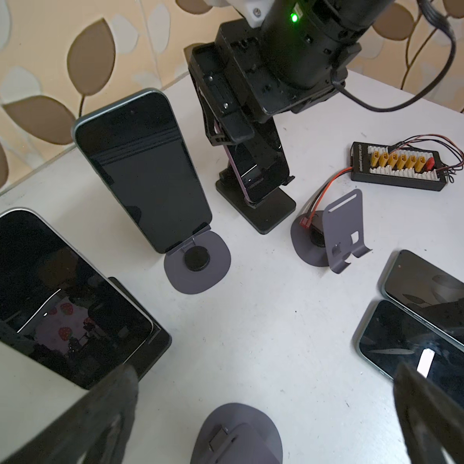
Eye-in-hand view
* **end effector tip to the black phone stand near column 266, row 215 distance:** 11 inches
* **claw tip to the grey round stand near column 237, row 435 distance:** 4 inches
